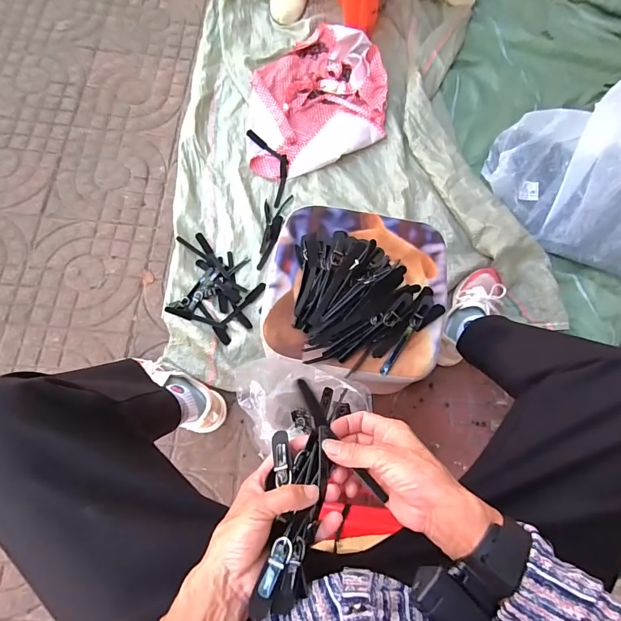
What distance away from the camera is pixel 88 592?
0.324 m

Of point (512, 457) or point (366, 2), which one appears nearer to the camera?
point (512, 457)

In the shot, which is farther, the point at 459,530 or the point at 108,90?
the point at 108,90

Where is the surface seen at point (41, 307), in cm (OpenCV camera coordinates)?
(-56.7, -0.6, 82.2)

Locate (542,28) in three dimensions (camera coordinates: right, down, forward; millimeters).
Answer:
(714, -867, 1202)

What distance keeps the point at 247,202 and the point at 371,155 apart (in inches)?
13.53

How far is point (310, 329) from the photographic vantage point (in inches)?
21.91

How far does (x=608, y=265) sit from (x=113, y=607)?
1063mm

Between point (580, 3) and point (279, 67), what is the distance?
96.5 cm

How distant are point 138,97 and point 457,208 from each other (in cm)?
85.9

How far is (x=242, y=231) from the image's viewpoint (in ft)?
2.932

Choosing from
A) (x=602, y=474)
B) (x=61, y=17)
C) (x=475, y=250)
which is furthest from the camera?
(x=61, y=17)

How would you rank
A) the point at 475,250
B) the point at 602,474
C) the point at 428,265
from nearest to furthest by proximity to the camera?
the point at 602,474 < the point at 428,265 < the point at 475,250

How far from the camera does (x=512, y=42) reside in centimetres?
113.0

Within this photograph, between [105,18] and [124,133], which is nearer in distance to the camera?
[124,133]

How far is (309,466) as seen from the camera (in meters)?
0.360

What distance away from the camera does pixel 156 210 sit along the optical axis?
3.000 feet

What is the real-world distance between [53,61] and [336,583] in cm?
136.3

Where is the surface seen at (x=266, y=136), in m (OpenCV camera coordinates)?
(-0.110, -0.438, 0.983)

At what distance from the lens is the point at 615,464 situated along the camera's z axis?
39.0 cm

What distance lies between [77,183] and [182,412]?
65.6 centimetres

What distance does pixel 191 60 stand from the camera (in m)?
1.070

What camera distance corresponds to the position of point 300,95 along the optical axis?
103.0cm
